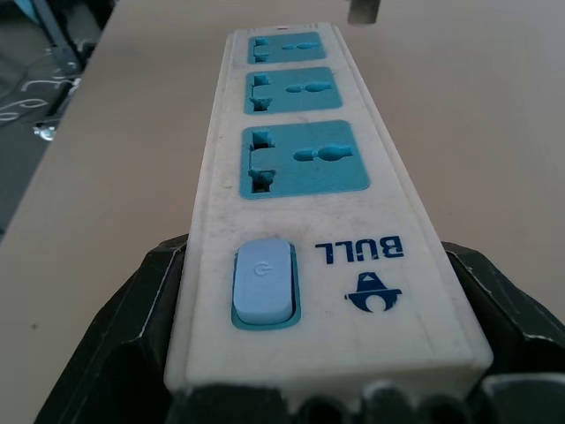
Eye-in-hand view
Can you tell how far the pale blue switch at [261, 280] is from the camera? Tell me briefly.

The pale blue switch at [261, 280] has a depth from the camera of 3 inches.

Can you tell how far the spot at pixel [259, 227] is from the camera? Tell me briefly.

The spot at pixel [259, 227] has a depth from the camera of 3 inches.

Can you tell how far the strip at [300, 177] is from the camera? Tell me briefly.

The strip at [300, 177] has a depth from the camera of 4 inches.

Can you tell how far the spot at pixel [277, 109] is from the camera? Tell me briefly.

The spot at pixel [277, 109] has a depth from the camera of 5 inches.

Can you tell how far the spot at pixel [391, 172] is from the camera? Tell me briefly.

The spot at pixel [391, 172] has a depth from the camera of 4 inches.

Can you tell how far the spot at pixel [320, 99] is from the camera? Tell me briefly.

The spot at pixel [320, 99] has a depth from the camera of 5 inches.

